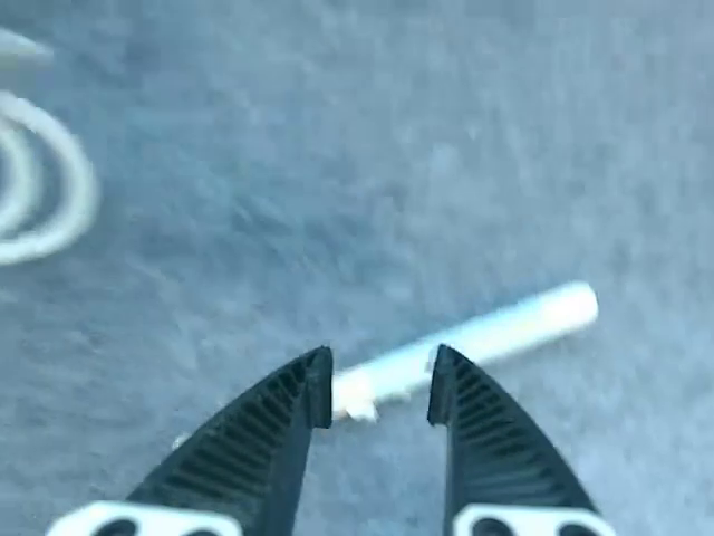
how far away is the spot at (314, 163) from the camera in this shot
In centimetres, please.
Close to 15.1 centimetres.
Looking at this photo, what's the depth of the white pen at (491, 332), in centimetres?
Looks like 15.1 centimetres.
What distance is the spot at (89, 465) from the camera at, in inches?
Depth: 7.0 inches.
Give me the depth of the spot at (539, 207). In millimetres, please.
Somewhere near 148 millimetres.
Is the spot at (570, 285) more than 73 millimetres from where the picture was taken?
Yes
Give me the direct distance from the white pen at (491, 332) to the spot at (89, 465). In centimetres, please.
My estimate is 14.7 centimetres.
